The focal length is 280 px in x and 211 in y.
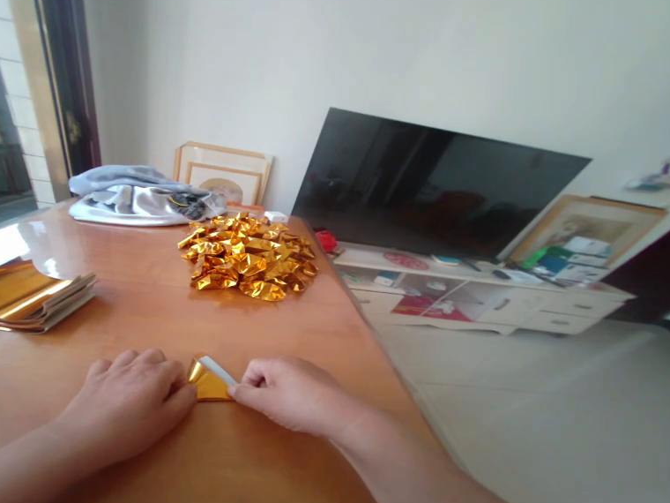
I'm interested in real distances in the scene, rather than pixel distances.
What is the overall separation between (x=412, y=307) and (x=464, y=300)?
0.33m

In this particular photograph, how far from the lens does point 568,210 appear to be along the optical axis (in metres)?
2.20

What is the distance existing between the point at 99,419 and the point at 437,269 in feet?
5.65

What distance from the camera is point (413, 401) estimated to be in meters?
0.39

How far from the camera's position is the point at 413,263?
1.76 m

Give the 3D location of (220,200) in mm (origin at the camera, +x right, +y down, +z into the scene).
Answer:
(-438, -262, 1026)

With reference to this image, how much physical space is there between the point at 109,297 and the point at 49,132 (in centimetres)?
113.0

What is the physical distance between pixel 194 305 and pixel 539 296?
2.15 m

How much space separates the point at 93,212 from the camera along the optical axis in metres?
0.65

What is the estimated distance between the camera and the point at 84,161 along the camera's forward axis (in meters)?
1.02

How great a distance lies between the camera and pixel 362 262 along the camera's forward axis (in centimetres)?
155.4

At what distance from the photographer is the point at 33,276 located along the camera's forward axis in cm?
32.1

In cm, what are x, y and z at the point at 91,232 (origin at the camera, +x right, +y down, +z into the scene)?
(-126.4, -14.9, 120.5)

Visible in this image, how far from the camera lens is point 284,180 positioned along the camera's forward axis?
1.46 metres

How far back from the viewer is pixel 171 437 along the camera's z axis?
215mm

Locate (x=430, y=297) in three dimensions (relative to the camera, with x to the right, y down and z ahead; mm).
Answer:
(598, 423, 2133)

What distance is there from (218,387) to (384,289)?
4.783 ft

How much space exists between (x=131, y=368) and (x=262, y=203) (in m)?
1.42
